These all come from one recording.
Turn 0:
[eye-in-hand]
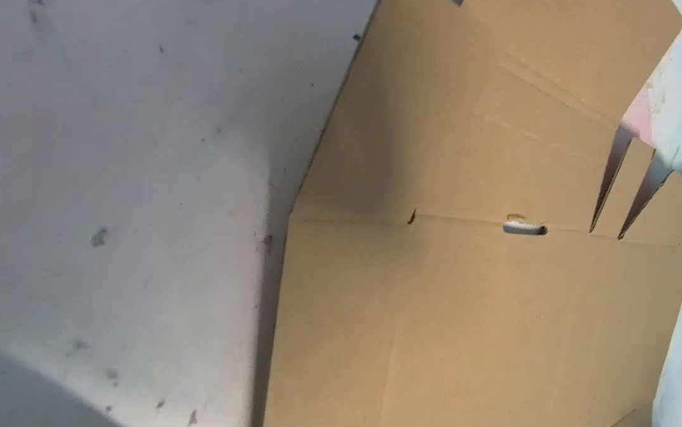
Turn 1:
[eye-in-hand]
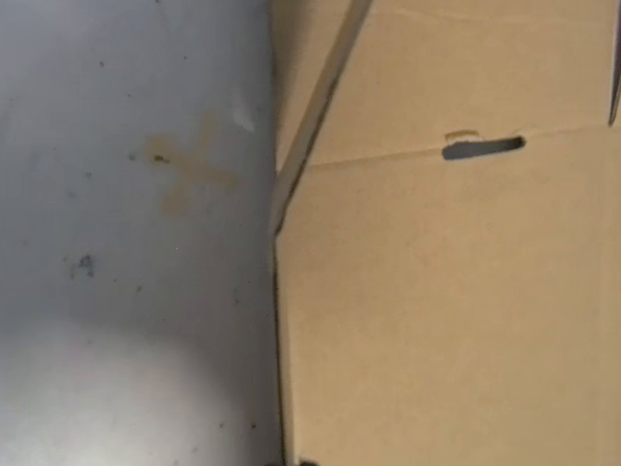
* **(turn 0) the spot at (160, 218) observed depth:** 8.6 centimetres.
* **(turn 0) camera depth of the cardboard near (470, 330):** 16.4 centimetres.
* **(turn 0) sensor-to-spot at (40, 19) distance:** 6.9 centimetres.
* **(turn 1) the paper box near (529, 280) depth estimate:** 17.5 centimetres.
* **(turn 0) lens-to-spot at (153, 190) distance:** 8.4 centimetres.
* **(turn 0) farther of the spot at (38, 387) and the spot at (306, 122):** The spot at (306, 122).
